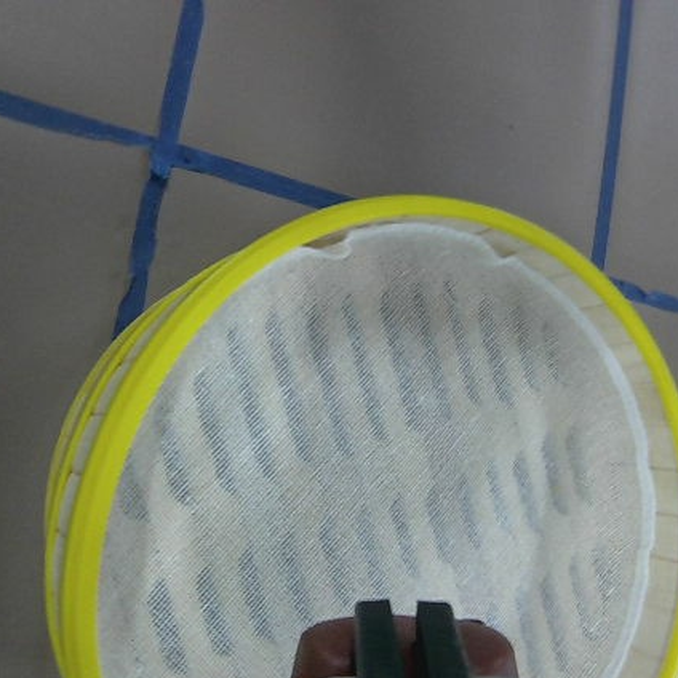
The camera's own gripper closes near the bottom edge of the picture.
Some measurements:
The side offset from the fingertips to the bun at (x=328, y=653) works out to 16 millimeters left.
